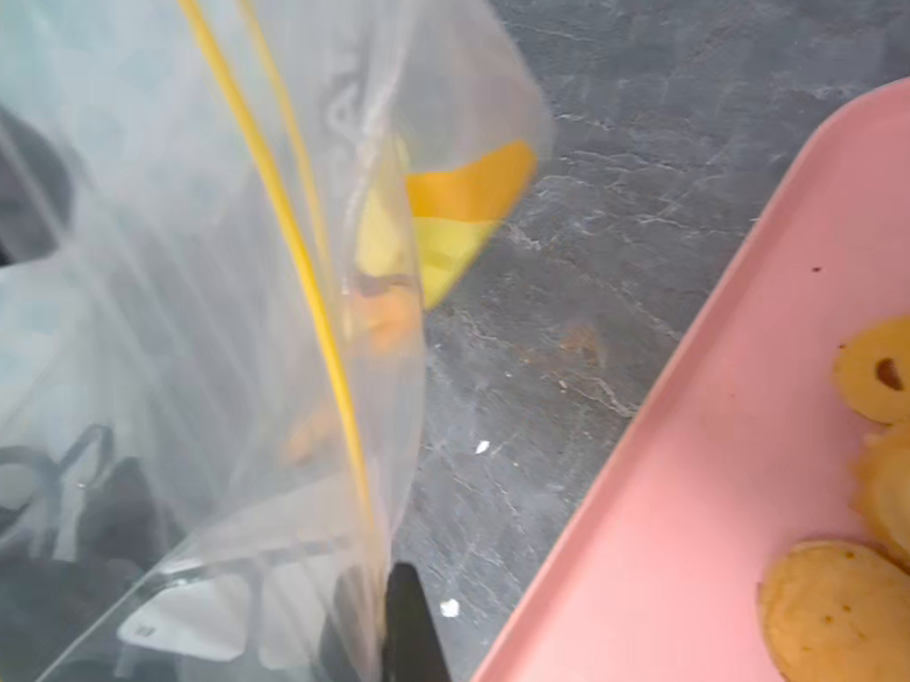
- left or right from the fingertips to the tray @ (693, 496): right
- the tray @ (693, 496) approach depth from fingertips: 80 millimetres
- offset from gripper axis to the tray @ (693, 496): 100 millimetres to the right; 57 millimetres down
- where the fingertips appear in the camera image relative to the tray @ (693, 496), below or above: below
